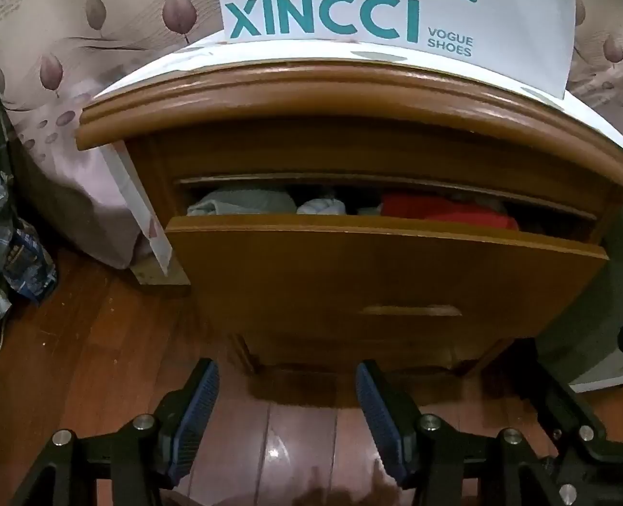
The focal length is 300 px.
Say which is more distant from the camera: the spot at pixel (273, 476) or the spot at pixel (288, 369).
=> spot at pixel (288, 369)
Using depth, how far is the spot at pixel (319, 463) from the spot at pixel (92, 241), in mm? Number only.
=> 692
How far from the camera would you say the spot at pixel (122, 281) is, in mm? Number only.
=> 637
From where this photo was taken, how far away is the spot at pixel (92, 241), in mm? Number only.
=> 578
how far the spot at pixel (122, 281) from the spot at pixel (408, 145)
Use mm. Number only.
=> 720
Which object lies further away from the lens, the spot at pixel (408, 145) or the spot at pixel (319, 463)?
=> spot at pixel (319, 463)
